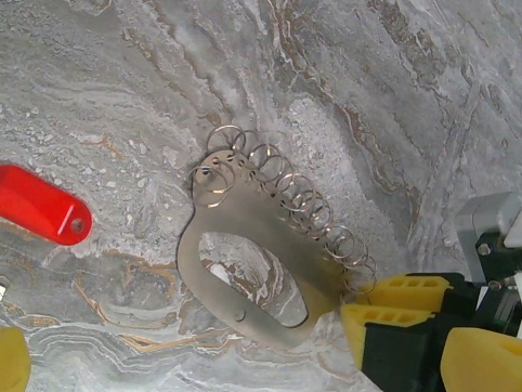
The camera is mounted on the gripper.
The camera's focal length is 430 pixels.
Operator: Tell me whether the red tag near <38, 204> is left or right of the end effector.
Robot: left
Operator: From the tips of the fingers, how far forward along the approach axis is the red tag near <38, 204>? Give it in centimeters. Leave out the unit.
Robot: 9.1
